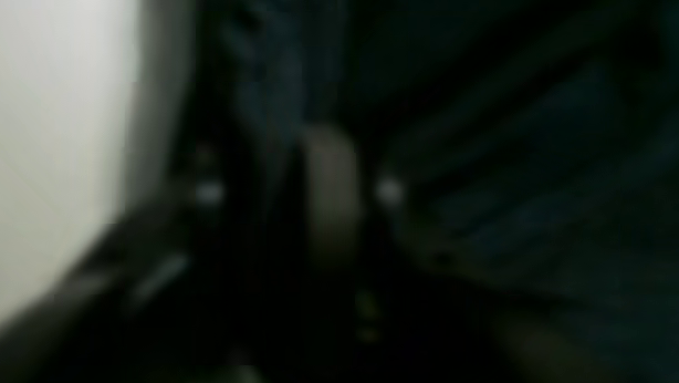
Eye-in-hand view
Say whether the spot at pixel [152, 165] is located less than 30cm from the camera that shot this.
yes
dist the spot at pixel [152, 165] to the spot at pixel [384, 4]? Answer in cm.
6.6cm
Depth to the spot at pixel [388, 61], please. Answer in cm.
14.2cm
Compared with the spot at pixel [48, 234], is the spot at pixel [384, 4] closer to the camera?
no
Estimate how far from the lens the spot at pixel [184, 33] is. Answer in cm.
12.6cm
